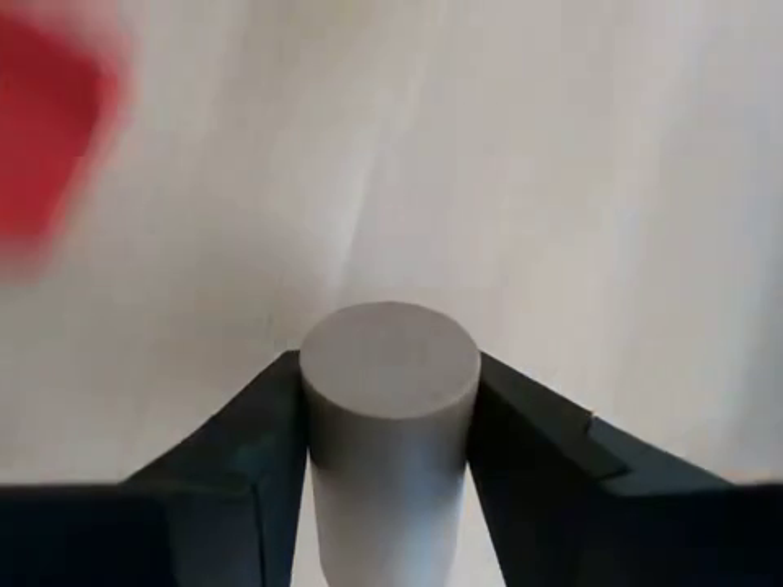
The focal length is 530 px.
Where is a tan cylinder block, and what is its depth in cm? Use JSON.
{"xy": [389, 424], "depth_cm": 7.7}
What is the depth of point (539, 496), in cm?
7.1
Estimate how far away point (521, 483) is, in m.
0.076
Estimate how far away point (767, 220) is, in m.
0.175
